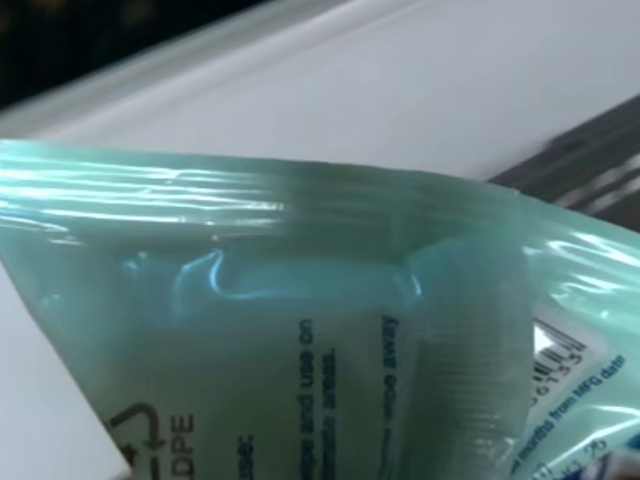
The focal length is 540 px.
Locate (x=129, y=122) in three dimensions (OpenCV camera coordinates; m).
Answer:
(-0.131, -0.081, 0.376)

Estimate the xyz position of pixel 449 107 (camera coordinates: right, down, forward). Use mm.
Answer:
(115, -117, 479)

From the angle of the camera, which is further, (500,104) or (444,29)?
(500,104)

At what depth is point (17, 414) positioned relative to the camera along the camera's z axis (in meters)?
0.481

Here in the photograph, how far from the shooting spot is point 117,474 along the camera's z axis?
58.4cm

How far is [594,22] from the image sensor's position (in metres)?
0.501

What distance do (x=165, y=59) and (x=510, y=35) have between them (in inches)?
11.46

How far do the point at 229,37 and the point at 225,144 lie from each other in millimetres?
77

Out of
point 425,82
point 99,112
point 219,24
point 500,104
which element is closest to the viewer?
point 99,112

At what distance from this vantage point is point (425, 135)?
48.4 cm

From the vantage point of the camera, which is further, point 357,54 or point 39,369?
point 39,369

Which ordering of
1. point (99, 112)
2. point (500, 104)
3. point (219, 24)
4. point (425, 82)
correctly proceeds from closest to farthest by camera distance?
point (99, 112) → point (219, 24) → point (425, 82) → point (500, 104)

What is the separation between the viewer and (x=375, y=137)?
46.1 centimetres

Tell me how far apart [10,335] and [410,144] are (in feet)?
1.209

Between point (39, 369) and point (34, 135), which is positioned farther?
point (39, 369)

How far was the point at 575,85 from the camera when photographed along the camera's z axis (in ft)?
1.764

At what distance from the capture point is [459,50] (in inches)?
17.85

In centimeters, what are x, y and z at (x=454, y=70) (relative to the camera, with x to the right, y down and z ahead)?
(11.5, -14.4, 46.1)

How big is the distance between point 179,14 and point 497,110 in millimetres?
295

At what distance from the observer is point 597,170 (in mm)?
392

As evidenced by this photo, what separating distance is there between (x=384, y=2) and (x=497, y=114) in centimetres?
16.7

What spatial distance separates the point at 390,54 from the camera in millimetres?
427

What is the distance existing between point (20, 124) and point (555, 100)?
475 mm
